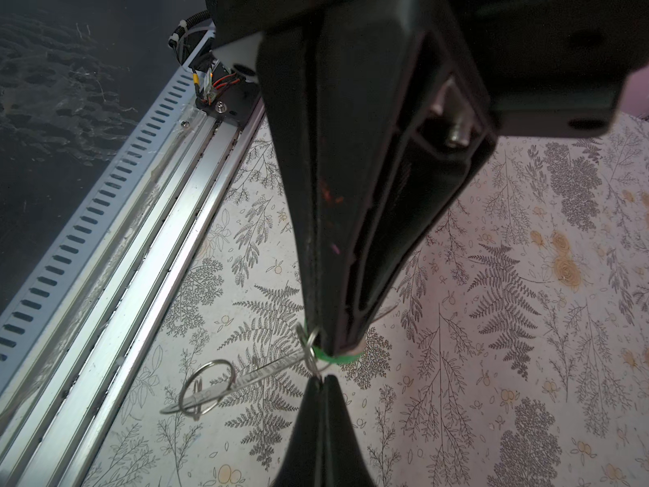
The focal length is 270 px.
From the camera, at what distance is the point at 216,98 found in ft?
1.196

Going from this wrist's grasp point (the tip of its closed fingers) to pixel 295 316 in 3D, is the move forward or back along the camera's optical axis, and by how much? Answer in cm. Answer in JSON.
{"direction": "forward", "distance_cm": 20.5}

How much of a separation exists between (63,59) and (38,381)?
36.9cm

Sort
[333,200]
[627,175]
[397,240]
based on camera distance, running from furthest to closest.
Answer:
1. [627,175]
2. [397,240]
3. [333,200]

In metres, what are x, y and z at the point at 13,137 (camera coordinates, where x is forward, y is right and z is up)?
(0.307, -0.356, 0.114)

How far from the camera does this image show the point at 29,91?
0.327 meters

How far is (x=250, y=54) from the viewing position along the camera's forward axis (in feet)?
0.249

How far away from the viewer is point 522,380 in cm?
32.2

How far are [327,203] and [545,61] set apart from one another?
2.25 inches

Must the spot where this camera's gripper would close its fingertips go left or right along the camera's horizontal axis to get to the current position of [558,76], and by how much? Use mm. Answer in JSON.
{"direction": "right", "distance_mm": 57}

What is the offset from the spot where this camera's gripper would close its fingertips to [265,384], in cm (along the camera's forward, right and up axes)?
(18.0, -5.8, -8.3)

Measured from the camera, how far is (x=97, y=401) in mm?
251

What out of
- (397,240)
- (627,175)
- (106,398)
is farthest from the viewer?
(627,175)

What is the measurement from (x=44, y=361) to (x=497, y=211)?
548 mm

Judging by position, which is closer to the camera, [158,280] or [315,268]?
[315,268]

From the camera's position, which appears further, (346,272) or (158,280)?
(158,280)

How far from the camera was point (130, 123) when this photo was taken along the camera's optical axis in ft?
1.116

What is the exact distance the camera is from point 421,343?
1.035 feet

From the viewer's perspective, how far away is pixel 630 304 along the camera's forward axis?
0.384 meters

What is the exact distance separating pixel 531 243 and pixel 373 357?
0.282 metres

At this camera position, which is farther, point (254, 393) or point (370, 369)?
point (370, 369)

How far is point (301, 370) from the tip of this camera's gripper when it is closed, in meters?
0.205

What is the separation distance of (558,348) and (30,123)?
0.687 metres

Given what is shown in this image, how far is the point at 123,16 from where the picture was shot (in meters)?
0.392

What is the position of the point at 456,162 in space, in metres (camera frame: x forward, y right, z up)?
(0.080, 0.039, 0.022)

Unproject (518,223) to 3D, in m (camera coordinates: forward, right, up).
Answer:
(0.397, 0.282, 0.028)

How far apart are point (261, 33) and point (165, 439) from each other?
30.8 cm
